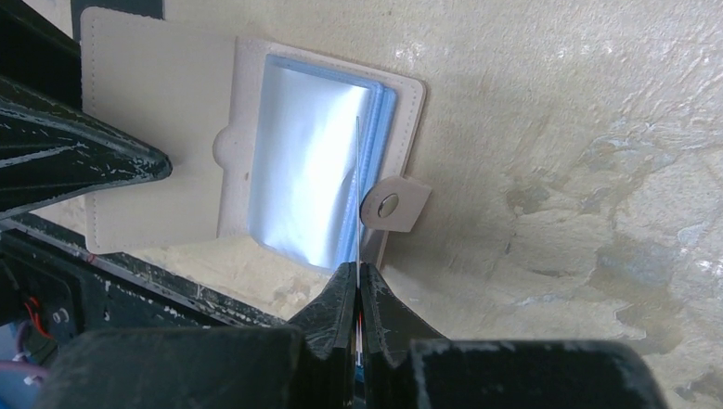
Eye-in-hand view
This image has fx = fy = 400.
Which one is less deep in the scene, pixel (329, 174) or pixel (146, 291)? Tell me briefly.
Going with pixel (329, 174).
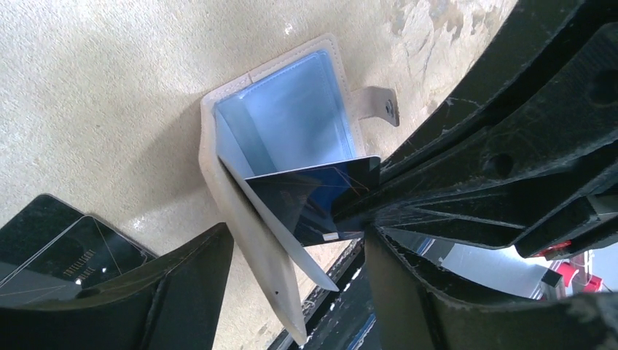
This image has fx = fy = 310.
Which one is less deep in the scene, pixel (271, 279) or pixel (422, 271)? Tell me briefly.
Going with pixel (422, 271).
